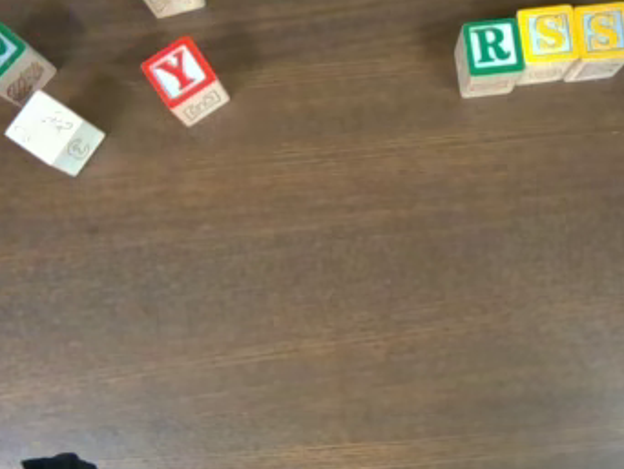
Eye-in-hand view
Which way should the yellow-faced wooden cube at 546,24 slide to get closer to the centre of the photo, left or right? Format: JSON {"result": "left"}
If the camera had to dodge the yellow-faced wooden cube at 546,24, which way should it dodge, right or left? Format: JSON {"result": "left"}
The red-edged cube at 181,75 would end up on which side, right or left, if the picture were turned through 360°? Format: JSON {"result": "left"}
